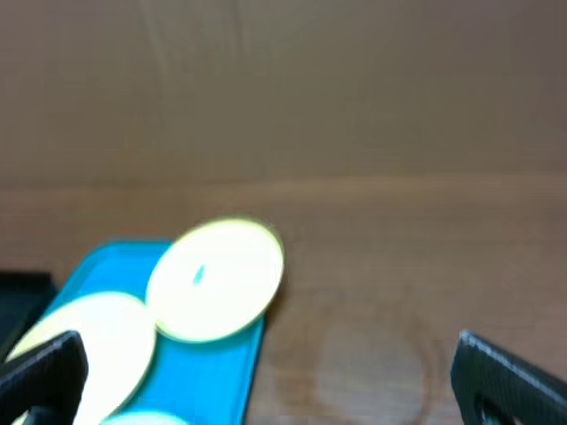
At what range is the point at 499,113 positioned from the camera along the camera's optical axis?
589 millimetres

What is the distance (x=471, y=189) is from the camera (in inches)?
23.97

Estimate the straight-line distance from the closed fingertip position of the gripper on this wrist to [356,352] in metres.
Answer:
0.358

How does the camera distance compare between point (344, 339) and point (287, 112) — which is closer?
point (344, 339)

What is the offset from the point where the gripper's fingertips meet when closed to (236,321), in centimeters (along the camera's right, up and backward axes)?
(-5.1, -9.5, -35.9)

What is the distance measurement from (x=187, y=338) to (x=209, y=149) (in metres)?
0.368

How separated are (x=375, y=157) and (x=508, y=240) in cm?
24.3

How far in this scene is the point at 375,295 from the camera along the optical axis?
0.479 m

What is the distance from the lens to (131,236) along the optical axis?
0.634 meters

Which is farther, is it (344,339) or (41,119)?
(41,119)

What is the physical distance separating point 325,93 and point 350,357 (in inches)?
15.44

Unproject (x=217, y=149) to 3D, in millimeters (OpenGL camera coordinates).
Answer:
(-121, 116, -699)

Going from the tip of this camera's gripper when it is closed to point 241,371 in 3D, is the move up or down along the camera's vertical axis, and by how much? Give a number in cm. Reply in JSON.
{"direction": "down", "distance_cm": 14.0}

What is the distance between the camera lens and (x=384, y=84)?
0.585m

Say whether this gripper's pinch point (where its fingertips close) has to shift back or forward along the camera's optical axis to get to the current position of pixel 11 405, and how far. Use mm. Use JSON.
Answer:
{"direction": "back", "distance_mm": 28}

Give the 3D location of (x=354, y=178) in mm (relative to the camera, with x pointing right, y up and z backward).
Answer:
(124, 59, -674)

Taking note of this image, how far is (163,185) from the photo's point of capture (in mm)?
745

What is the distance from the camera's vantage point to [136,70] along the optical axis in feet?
2.045

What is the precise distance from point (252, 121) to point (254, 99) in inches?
1.53

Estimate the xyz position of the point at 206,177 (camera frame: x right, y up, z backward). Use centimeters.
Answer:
(-15.1, 6.8, -74.2)

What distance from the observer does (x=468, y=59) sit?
1.793 feet

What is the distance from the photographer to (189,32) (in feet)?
1.885

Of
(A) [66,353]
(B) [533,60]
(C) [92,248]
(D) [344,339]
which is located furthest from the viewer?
(C) [92,248]

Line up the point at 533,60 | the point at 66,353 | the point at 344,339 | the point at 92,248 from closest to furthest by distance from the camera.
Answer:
the point at 66,353 < the point at 344,339 < the point at 533,60 < the point at 92,248

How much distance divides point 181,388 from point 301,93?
45.3 centimetres

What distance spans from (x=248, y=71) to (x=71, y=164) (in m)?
0.439

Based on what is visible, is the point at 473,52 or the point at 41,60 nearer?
the point at 473,52
